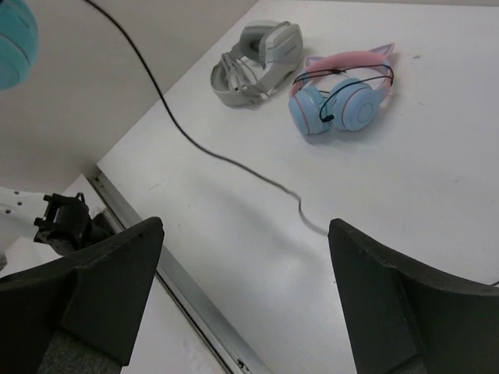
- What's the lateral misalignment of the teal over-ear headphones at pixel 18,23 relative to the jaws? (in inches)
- left 6.8 inches
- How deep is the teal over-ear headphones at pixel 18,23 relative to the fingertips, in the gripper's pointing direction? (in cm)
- 15.4 centimeters
